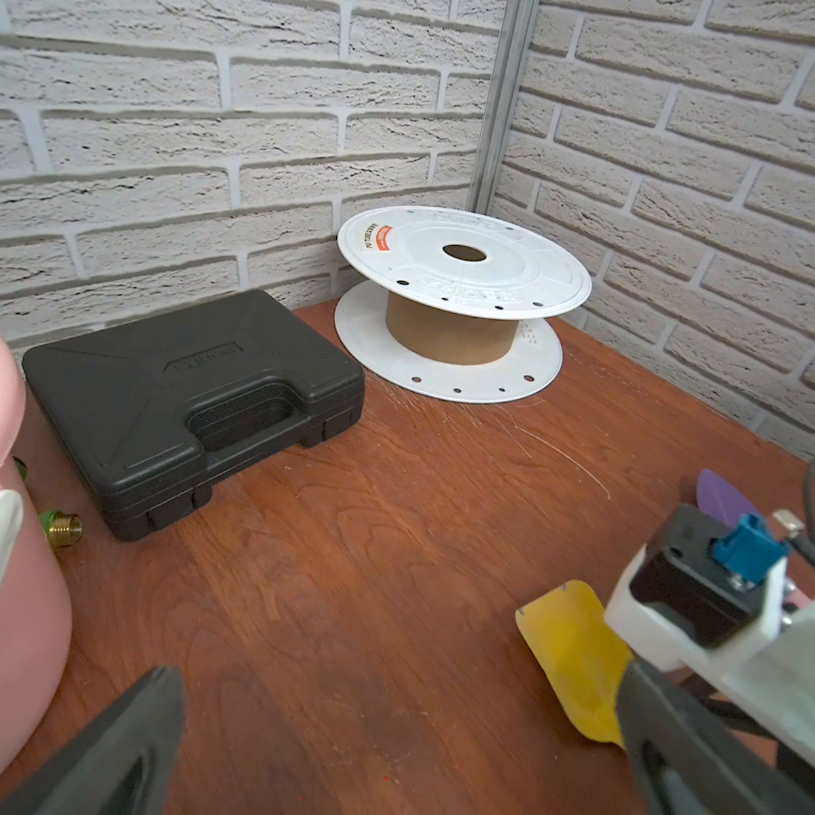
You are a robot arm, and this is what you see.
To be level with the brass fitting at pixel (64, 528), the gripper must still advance 18.8cm.
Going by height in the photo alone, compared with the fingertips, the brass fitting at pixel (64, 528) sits higher.
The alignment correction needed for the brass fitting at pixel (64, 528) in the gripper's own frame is 23.3cm to the left and 11.7cm down.
